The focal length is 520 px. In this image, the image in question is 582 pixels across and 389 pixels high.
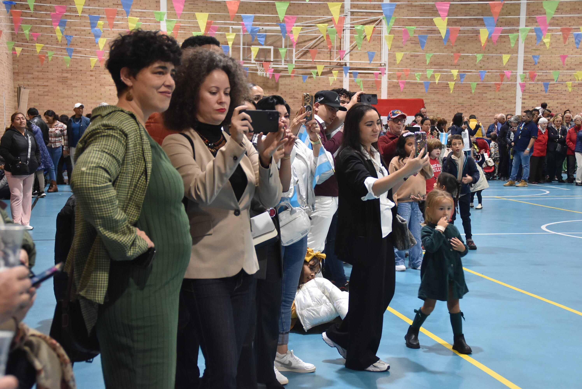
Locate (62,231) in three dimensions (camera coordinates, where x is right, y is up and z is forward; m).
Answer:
(-1.19, -0.19, 2.69)

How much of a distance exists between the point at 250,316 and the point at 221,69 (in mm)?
1129

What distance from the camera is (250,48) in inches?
671

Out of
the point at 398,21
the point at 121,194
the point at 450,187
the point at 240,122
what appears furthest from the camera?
the point at 398,21

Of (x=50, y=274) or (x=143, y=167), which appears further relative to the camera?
(x=143, y=167)

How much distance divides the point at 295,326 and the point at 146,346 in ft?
8.66

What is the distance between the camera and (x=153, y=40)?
171 cm

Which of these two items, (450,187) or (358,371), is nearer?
(358,371)

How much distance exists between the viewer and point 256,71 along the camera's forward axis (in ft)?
57.3

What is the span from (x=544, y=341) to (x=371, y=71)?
1435 centimetres

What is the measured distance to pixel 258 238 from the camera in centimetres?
238

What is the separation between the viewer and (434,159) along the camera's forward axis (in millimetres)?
6609

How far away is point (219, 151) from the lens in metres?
1.90

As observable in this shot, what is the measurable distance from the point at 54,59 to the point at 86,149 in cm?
1715

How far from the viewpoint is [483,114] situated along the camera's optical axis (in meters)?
19.6

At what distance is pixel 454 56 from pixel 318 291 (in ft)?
49.4

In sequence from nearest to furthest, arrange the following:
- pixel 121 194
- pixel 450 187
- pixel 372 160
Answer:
pixel 121 194, pixel 372 160, pixel 450 187

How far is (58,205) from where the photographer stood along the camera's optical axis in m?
10.5

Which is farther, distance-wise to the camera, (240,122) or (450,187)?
(450,187)

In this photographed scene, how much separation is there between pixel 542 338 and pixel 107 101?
1617 cm

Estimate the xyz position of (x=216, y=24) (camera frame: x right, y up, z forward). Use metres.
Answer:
(-2.49, 5.71, 17.27)

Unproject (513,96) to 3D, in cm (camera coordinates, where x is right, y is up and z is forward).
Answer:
(839, 370, 1939)

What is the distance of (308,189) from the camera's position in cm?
344
